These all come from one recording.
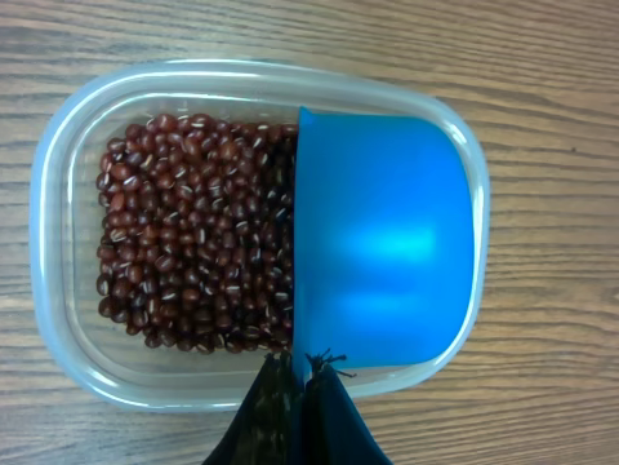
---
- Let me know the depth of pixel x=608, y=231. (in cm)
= 27.7
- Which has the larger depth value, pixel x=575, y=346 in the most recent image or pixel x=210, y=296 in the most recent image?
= pixel x=575, y=346 in the most recent image
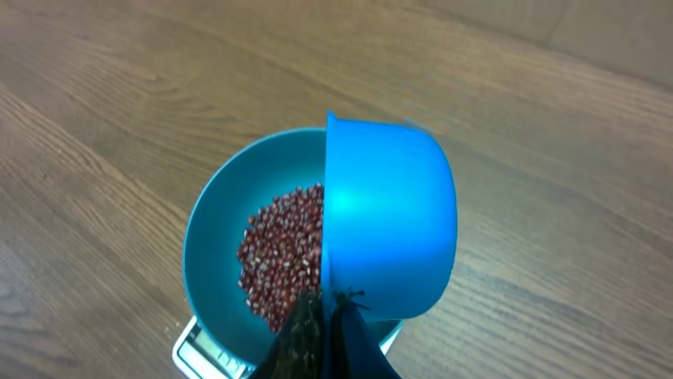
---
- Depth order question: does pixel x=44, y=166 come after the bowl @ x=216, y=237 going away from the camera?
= Yes
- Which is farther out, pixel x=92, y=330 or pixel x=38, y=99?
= pixel x=38, y=99
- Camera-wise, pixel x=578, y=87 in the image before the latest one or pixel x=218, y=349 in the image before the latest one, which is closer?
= pixel x=218, y=349 in the image before the latest one
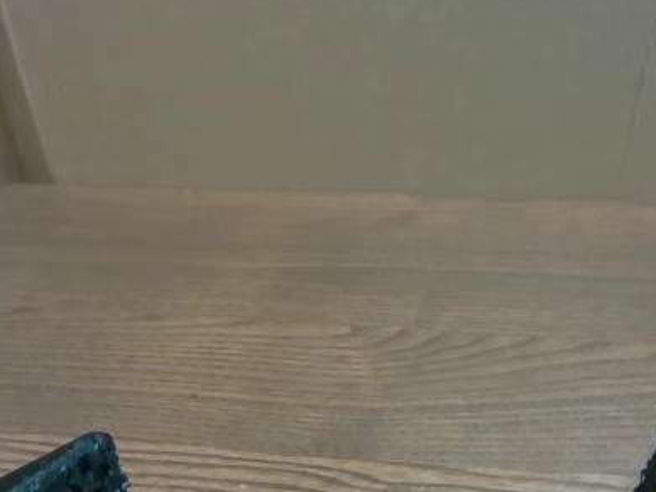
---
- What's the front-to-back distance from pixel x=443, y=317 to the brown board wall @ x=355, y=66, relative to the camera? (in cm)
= 16.7
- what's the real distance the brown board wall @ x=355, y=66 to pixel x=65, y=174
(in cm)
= 38.9
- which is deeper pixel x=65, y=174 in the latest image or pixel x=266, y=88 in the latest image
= pixel x=65, y=174 in the latest image
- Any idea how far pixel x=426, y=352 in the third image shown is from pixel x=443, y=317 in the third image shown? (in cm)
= 4.5
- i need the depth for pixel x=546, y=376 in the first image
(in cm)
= 27.8
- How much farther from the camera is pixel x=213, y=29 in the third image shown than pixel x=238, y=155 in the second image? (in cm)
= 33.4
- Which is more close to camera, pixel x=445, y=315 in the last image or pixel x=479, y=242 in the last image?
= pixel x=445, y=315 in the last image
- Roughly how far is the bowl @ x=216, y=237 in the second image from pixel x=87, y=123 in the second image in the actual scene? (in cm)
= 29.8
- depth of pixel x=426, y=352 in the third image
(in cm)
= 37.5
